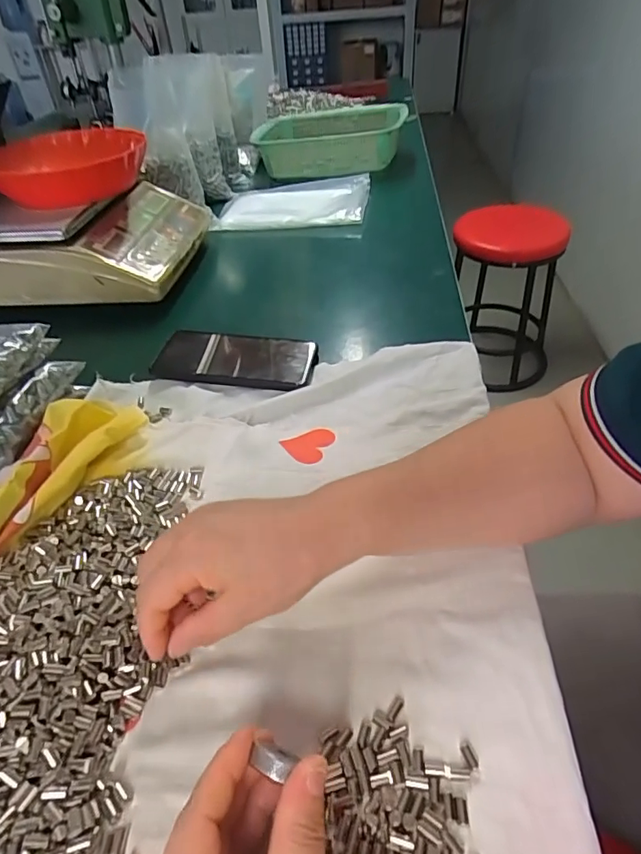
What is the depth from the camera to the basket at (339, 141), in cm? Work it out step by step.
Opposite edges: (250, 140), (407, 119)
Actual size across the view ~ 32.2 cm
Size in pixels = sqrt((407 - 250)**2 + (140 - 119)**2) = 158 px
Focal length ~ 500 px
Distance from the camera = focal length * actual size / size in pixels = 500 * 32.2 / 158 = 101.9 cm
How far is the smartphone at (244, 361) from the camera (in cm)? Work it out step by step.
Opposite edges: (157, 354), (314, 367)
Actual size across the view ~ 16.3 cm
Size in pixels = sqrt((314 - 157)**2 + (367 - 354)**2) = 158 px
Distance from the camera = focal length * actual size / size in pixels = 500 * 16.3 / 158 = 51.6 cm
